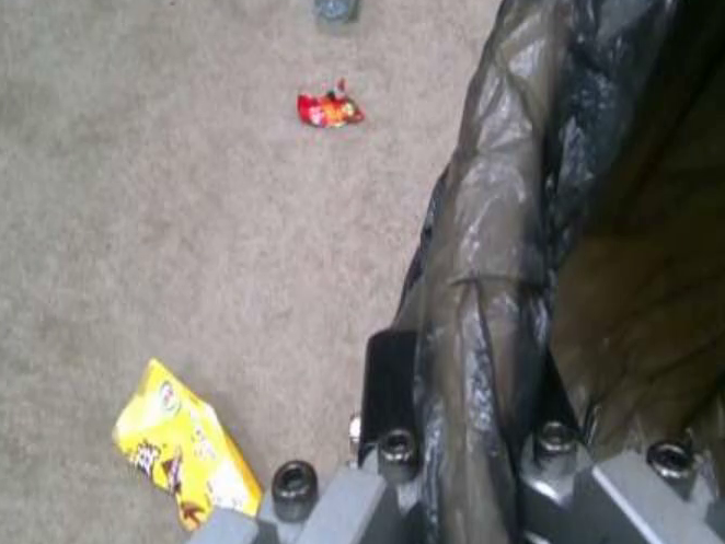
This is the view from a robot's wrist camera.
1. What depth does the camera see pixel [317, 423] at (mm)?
495 mm.
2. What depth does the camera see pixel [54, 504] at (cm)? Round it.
46 cm.
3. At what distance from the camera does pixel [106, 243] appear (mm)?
594 mm.
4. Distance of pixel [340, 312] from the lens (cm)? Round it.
56 cm.
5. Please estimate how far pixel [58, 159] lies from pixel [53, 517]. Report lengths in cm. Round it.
32 cm.
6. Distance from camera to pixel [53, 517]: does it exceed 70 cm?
No.
